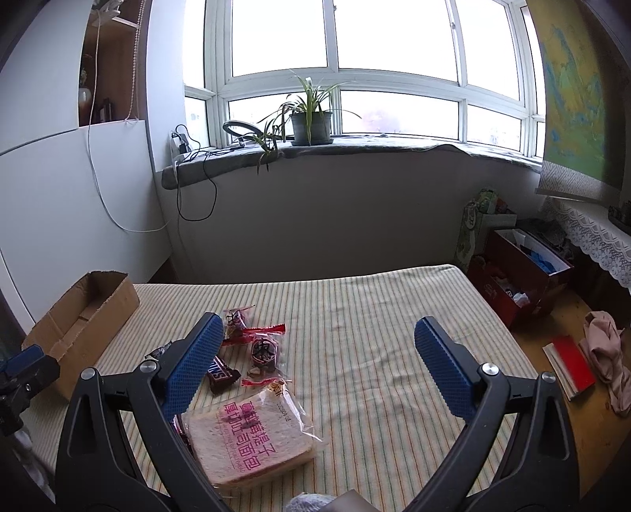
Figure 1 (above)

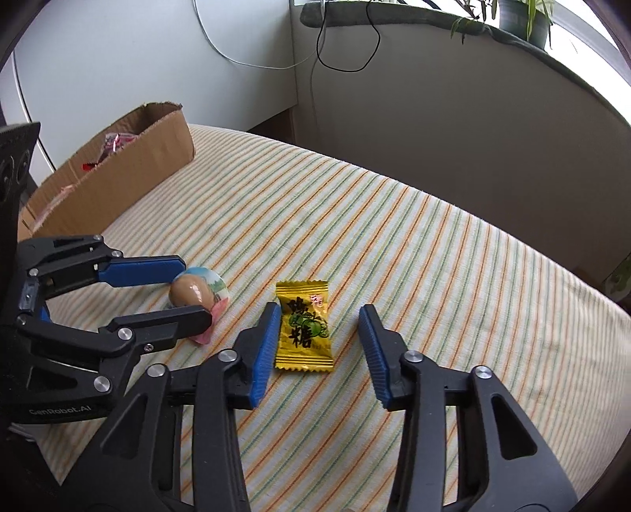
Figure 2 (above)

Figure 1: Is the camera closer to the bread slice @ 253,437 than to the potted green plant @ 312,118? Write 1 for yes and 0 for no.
1

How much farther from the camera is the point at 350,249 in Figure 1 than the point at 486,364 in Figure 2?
71.6 cm

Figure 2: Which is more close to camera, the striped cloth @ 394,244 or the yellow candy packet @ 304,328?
the yellow candy packet

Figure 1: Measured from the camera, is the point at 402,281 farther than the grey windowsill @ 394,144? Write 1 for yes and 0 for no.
0

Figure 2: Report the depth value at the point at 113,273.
10.7 cm

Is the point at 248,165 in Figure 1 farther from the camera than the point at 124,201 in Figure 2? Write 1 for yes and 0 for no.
1

